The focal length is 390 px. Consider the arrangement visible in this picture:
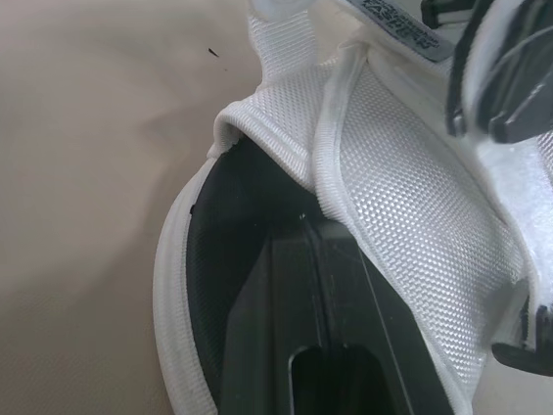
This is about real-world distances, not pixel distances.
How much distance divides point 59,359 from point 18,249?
2.8cm

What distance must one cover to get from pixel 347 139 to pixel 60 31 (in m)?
0.111

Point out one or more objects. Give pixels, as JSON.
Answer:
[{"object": "mesh strap", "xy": [416, 222]}]

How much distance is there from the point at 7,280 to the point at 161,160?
58 millimetres

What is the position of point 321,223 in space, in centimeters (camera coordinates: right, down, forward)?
(1.0, 0.4, 8.8)

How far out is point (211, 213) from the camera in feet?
0.309

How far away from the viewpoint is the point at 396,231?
0.094 metres

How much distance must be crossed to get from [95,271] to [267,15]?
0.262 ft

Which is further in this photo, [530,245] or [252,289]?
[530,245]

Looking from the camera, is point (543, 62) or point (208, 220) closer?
point (543, 62)

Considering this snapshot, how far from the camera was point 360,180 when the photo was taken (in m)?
0.095

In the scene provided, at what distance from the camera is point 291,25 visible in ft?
0.385

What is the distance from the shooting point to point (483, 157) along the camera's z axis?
0.094 m

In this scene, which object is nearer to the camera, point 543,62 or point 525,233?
point 543,62

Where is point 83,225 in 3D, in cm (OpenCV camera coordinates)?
(-5.0, 0.5, 10.0)

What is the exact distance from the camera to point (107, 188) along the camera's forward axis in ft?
0.361

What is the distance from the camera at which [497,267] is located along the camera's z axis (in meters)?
0.102

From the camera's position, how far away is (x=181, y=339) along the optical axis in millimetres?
82
